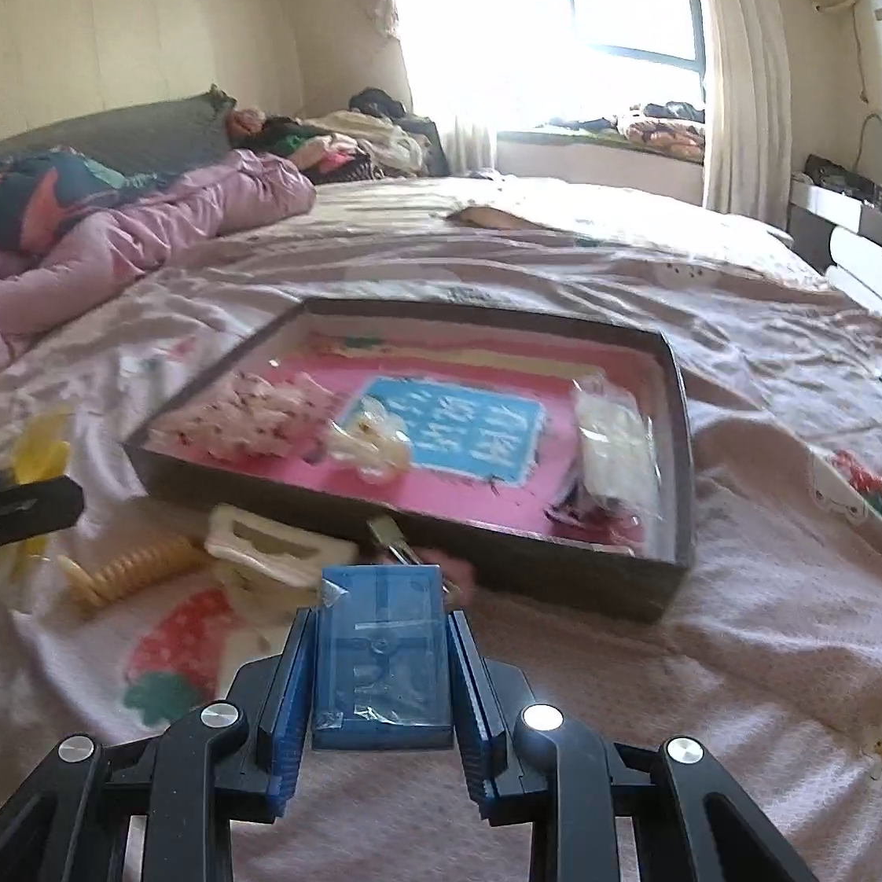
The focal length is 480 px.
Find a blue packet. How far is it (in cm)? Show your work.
Location: (380, 658)
Endpoints: (316, 657), (447, 657)
Size in pixels = 447 - 316 = 131 px
True size: about 2.7 cm
Depth = focal length * true size / size in pixels = 480 * 2.7 / 131 = 9.9 cm
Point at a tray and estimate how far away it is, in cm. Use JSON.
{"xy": [671, 575], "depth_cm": 15.7}
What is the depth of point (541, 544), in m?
0.17
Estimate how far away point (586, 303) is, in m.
0.41
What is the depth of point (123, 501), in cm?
27.2
